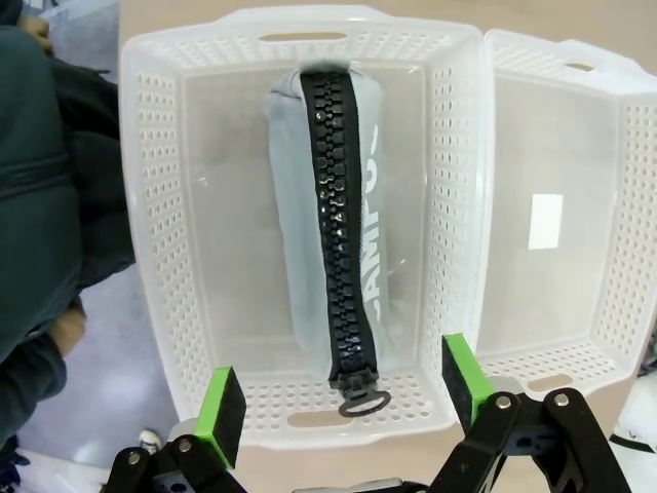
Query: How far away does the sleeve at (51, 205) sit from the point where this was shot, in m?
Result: 0.252 m
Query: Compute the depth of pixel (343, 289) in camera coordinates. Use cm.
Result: 19.7 cm
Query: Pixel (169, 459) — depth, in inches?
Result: 3.6 in
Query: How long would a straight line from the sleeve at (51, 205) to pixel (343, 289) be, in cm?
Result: 25.6 cm
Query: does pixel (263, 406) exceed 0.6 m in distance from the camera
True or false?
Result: false
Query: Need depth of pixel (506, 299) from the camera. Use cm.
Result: 31.7 cm
